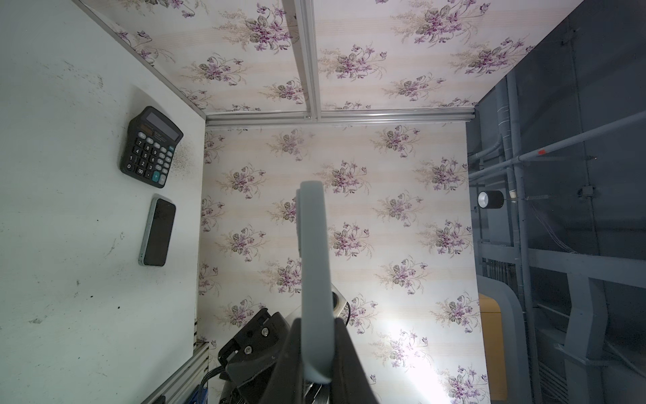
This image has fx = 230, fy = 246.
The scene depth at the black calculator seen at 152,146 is 50.9 centimetres.
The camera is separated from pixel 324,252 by 8.3 centimetres.
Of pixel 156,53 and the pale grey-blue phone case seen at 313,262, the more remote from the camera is pixel 156,53.
